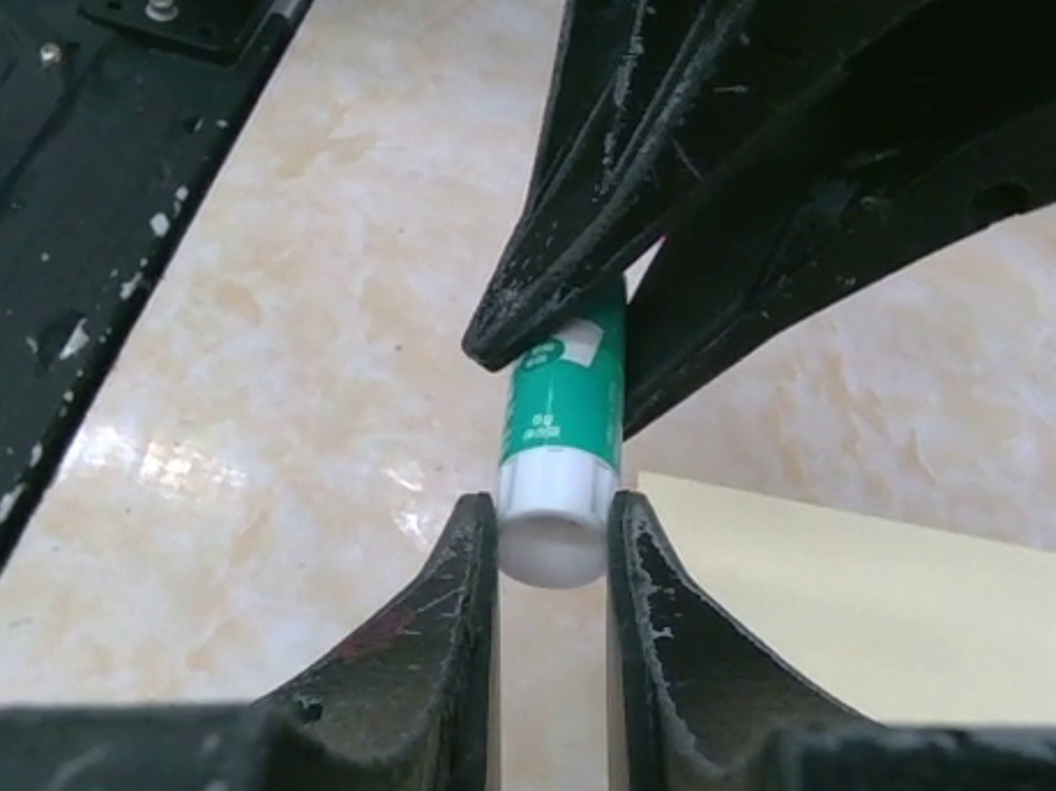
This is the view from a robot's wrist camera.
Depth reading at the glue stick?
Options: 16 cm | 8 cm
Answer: 16 cm
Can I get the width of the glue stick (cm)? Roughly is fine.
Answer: 2 cm
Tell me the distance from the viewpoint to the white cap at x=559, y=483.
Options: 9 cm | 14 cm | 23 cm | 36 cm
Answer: 14 cm
